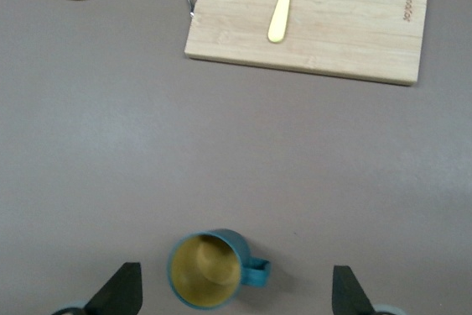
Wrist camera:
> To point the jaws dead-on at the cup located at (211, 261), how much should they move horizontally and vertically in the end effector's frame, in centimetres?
left by 5.1 cm / down by 9.3 cm
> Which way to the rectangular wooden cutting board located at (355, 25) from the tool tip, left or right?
right
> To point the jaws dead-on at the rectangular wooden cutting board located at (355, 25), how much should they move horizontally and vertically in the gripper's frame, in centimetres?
right by 14.6 cm / up by 22.4 cm
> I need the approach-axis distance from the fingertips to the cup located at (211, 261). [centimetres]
25.3 cm
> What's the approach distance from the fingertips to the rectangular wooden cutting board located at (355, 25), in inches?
12.2 in
